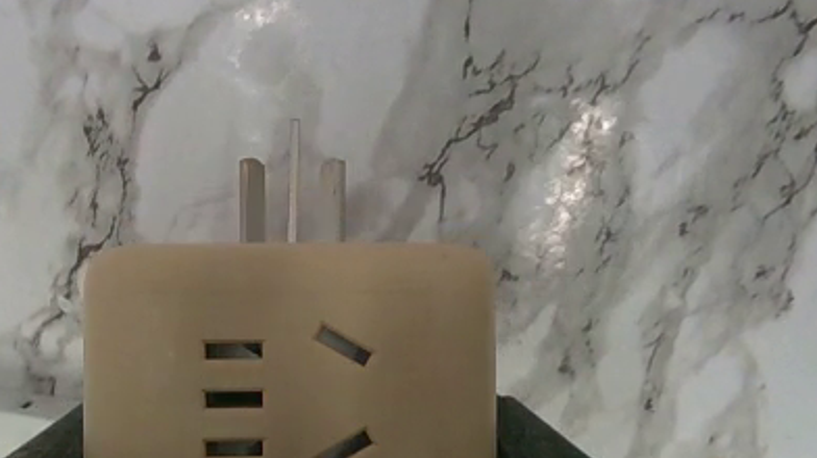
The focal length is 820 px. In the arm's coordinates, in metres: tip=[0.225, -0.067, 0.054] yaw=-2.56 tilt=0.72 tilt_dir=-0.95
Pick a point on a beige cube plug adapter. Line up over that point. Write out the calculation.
Beige cube plug adapter: at (286, 431)
Where the gripper would land: (307, 418)
Error right in the image ≈ 0.000 m
Error up in the image ≈ 0.011 m
Image right, in the arm's axes = (cos(yaw), sin(yaw)) = (cos(-2.56), sin(-2.56)) = (-0.836, -0.549)
Image up, in the arm's axes = (-sin(yaw), cos(yaw)) = (0.549, -0.836)
Move = error right × image right + error up × image up = 0.000 × (-0.836, -0.549) + 0.011 × (0.549, -0.836) = (0.006, -0.009) m
New position = tip + move = (0.225, -0.067) + (0.006, -0.009) = (0.231, -0.076) m
Distance to move = √(0.006² + (-0.009)²) = 0.011 m
Lined up already (within 0.02 m)? 0.011 < 0.02, so yes
